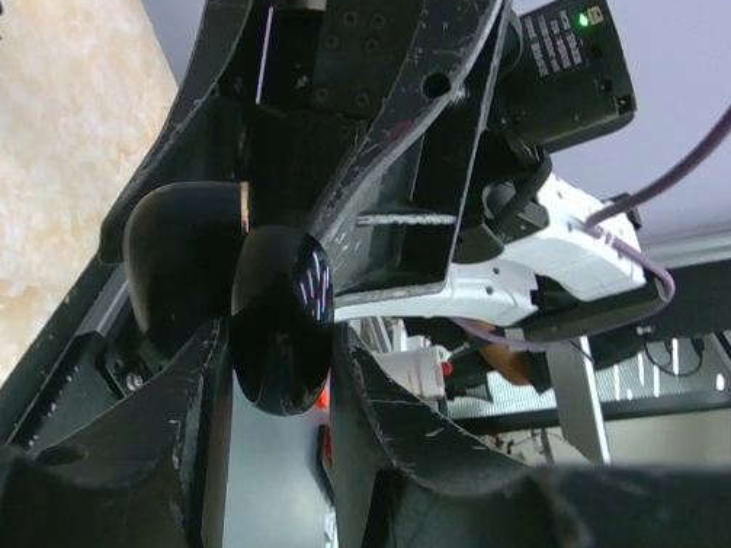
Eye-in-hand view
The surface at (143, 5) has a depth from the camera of 63.7 cm.
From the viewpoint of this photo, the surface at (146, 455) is 7.3 cm away.
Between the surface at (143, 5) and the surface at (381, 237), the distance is 57.3 cm.
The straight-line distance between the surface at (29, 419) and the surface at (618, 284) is 43.7 cm.
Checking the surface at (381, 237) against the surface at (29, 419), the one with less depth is the surface at (381, 237).
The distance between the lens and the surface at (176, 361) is 11.4 cm.
